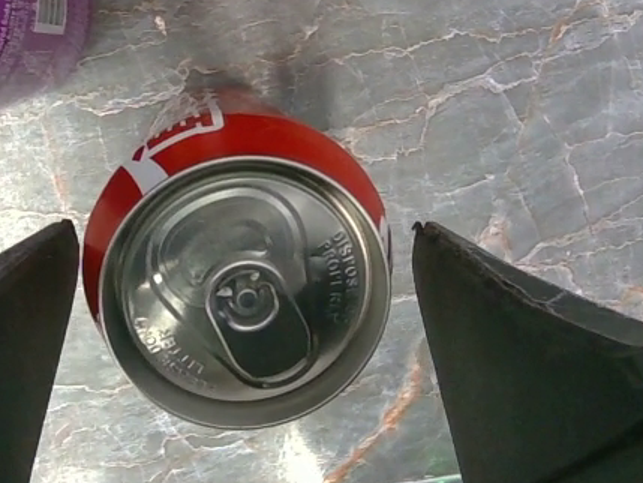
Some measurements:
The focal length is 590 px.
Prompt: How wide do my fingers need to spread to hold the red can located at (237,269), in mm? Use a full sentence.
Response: The width across the red can located at (237,269) works out to 62mm.

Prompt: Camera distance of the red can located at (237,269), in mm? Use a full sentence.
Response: From where the picture was taken, the red can located at (237,269) is about 108mm away.

